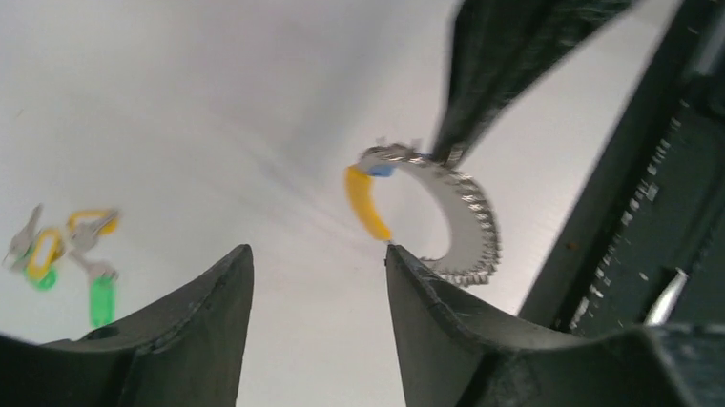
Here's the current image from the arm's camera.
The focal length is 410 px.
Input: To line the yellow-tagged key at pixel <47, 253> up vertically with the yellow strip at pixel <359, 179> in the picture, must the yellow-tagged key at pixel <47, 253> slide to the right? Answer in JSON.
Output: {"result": "yes"}
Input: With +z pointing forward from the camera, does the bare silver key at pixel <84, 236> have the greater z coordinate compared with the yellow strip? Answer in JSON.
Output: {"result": "yes"}
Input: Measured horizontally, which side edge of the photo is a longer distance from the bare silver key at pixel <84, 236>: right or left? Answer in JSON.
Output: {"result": "right"}
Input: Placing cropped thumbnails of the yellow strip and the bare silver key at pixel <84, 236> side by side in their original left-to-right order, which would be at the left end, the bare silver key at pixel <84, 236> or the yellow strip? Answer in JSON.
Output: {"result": "the bare silver key"}
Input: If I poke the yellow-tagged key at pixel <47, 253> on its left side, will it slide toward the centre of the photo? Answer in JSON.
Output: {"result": "yes"}
